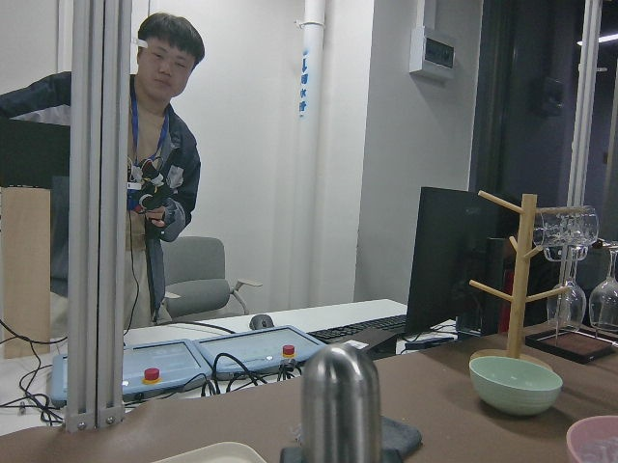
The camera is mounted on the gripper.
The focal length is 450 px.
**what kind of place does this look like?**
an office or lab workspace

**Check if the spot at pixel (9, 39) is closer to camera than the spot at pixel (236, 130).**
Yes

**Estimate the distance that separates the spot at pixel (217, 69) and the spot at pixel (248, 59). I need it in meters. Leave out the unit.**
0.21

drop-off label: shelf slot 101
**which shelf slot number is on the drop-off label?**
the label says shelf slot 101.

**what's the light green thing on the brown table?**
a bowl

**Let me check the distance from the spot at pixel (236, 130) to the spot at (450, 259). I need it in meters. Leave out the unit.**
1.96

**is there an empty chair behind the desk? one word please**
yes

